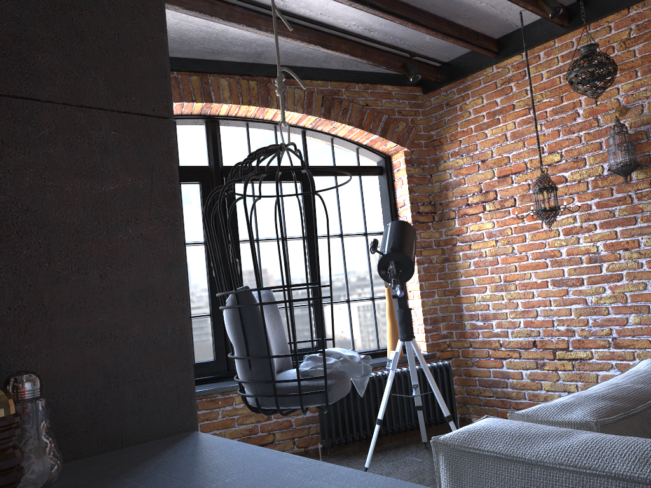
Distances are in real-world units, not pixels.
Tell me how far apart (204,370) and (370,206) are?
38.9 metres

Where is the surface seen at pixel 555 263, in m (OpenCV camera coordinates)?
(1.54, 0.11, 3.77)

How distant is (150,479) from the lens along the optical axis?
0.64m

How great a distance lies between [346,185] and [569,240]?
39.2 meters

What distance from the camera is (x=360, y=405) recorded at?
3.79 m

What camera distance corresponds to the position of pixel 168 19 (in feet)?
10.8

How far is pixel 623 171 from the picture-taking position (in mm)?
3318

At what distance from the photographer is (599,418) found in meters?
1.47

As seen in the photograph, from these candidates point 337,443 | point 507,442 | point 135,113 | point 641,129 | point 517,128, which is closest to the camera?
point 135,113

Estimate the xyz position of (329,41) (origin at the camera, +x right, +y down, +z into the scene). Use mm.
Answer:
(27, -1335, 3651)

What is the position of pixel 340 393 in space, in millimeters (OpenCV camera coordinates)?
(61, 595, 2296)

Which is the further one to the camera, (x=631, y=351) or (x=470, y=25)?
(x=470, y=25)

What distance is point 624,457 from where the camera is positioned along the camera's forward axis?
1128 millimetres

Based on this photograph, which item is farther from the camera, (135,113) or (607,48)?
(607,48)

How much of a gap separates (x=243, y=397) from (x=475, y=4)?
2715mm

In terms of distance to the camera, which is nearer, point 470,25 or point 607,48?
point 607,48

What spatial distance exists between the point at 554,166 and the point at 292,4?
199 centimetres

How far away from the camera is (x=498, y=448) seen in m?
1.30

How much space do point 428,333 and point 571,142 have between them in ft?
5.61

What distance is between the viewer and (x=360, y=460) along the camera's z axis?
3.50 m

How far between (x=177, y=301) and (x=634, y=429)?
1280 mm

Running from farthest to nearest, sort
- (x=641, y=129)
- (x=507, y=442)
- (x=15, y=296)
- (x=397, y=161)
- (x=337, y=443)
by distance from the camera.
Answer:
(x=397, y=161)
(x=337, y=443)
(x=641, y=129)
(x=507, y=442)
(x=15, y=296)

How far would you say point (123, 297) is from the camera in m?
0.83
